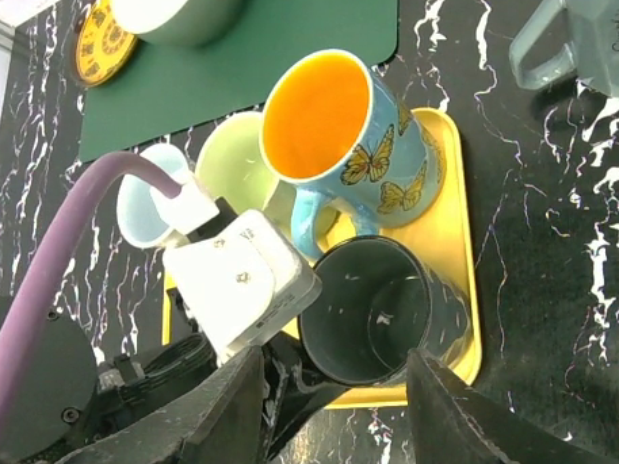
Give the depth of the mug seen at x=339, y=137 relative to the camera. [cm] 38.1 cm
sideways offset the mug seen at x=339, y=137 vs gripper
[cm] Right: 0.2 cm
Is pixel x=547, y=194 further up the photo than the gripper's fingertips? Yes
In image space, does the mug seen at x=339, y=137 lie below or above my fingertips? Above
